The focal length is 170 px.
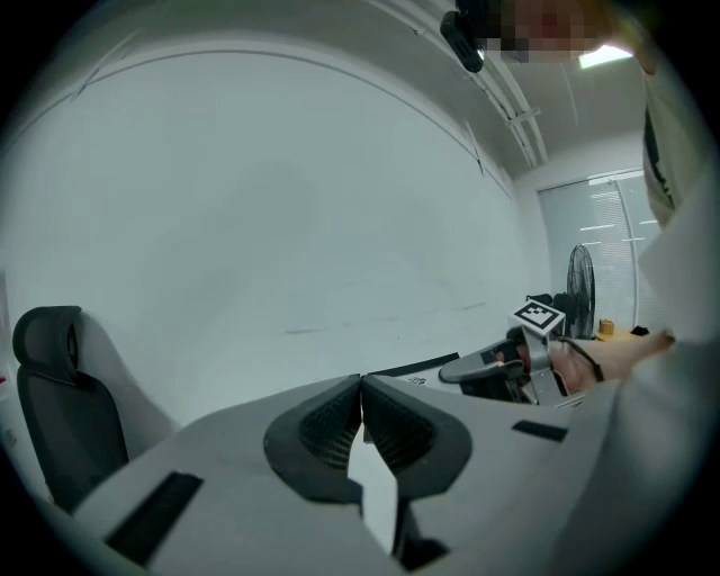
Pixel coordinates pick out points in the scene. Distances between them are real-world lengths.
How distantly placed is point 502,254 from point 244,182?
147.8 centimetres

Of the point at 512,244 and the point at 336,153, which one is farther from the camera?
the point at 512,244

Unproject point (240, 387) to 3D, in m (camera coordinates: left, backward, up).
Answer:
(0.273, -0.305, -0.226)

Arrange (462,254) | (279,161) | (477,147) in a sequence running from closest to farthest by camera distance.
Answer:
(279,161)
(462,254)
(477,147)

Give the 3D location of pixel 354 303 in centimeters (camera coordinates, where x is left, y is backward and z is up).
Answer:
(1.5, -44.5, -4.1)

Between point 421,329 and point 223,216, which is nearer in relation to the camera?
point 223,216

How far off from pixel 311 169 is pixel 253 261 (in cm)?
28.7

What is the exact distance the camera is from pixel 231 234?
30.9 cm

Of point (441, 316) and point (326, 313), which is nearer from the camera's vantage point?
point (326, 313)

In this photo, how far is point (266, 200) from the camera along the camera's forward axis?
343 millimetres

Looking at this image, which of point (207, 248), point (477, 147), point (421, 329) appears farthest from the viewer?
point (477, 147)

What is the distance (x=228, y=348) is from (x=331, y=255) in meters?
0.32

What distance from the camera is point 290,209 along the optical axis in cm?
37.1

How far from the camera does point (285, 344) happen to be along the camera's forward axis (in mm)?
359

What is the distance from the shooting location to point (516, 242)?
4.231 ft

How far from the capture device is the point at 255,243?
33.5 cm

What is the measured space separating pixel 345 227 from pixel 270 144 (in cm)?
31.2

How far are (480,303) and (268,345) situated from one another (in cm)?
95.6

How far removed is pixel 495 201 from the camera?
104.3 centimetres

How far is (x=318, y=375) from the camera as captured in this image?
392 mm

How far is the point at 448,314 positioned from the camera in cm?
63.6

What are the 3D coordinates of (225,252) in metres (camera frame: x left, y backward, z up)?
(0.288, -0.304, 0.076)

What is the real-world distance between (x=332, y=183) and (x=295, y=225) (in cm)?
16.5
